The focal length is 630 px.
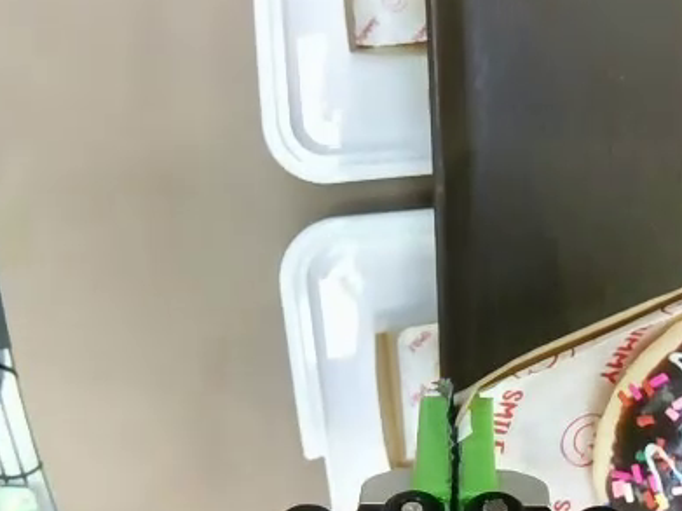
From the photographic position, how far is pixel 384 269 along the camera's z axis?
0.459m

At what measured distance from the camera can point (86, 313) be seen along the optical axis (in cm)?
48.0

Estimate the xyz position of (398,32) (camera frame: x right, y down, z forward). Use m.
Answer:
(0.038, -0.158, 0.429)

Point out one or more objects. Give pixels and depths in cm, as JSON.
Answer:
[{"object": "brown card tray", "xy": [564, 375], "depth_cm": 16.0}]

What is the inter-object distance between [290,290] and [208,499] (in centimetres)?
20.8

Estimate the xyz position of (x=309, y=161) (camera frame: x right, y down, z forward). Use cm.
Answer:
(-2.2, -6.5, 43.6)

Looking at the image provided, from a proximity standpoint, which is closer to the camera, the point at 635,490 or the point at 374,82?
the point at 635,490

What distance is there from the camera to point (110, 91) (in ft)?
1.481

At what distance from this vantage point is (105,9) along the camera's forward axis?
1.447 feet

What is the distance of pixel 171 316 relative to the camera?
1.574ft

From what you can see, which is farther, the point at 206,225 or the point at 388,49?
the point at 206,225

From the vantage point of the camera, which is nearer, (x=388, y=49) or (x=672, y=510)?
(x=672, y=510)

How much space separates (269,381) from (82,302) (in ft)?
0.533

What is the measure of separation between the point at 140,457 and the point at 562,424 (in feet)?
1.413

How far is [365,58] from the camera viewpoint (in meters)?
0.434

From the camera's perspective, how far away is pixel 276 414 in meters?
0.492

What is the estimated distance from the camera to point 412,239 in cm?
45.0

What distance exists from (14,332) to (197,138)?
8.90 inches
